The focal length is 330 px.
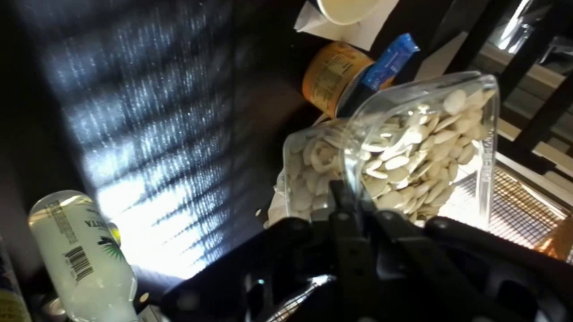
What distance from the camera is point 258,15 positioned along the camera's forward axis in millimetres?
305

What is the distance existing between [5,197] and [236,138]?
0.216m

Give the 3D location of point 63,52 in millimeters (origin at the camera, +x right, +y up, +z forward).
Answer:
(-150, 74, 219)

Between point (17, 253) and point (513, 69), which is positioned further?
point (513, 69)

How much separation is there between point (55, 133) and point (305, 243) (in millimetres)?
230

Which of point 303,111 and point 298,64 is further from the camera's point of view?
point 303,111

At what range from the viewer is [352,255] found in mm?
96

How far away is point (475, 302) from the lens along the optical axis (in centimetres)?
7.5

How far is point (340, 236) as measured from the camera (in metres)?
0.109

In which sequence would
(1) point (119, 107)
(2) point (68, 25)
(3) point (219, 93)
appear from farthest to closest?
(3) point (219, 93)
(1) point (119, 107)
(2) point (68, 25)

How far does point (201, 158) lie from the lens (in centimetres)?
37.4

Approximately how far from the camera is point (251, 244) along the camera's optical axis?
0.359ft

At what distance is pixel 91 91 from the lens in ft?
0.811

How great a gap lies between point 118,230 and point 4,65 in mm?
207

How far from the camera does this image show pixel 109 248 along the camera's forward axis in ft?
0.853

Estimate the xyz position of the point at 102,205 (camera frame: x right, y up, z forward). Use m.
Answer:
(-0.182, -0.041, 0.322)

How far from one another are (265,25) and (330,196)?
226 millimetres

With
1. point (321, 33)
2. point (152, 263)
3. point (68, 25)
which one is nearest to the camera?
point (68, 25)

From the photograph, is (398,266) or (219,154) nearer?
(398,266)

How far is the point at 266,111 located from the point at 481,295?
0.342 meters

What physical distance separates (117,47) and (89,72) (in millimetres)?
27

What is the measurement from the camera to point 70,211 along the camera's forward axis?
27.5 cm

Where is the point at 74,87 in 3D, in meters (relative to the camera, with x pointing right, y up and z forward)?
(-0.155, 0.055, 0.238)
